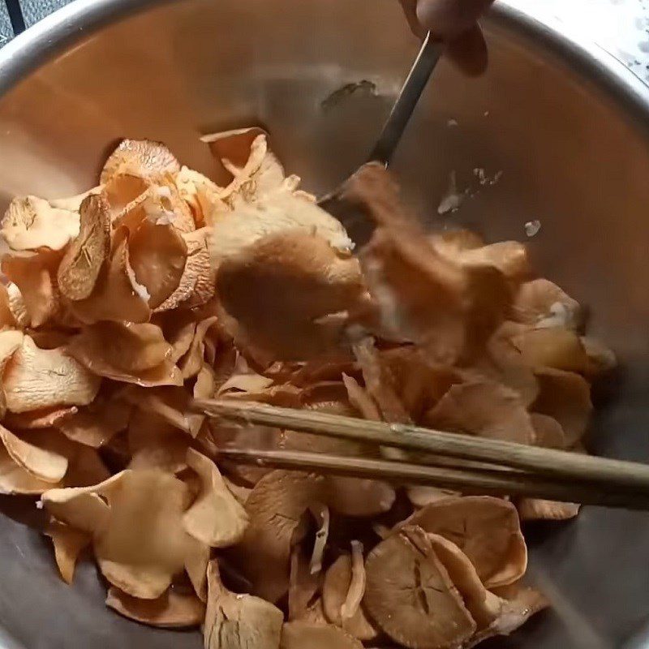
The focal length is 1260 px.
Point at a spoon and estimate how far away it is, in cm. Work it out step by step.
Pixel: (388, 137)
Opposite edges: (344, 225), (436, 41)
Size in the image = √((436 − 344)² + (225 − 41)²) = 206 px
Physical size ≈ 10.1 cm
Distance from the camera = focal length × physical size / size in the image = 1260 × 10.1 / 206 = 61.8 cm
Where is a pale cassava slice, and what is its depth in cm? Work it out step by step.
Pixel: (131, 527)
Opposite edges: (52, 490), (183, 568)
Size in the image = √((183 − 52)² + (568 − 490)²) = 152 px
Physical size ≈ 7.1 cm
Distance from the camera = focal length × physical size / size in the image = 1260 × 7.1 / 152 = 58.9 cm
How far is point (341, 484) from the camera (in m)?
0.592
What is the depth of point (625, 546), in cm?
56.8
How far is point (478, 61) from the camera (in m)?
0.618
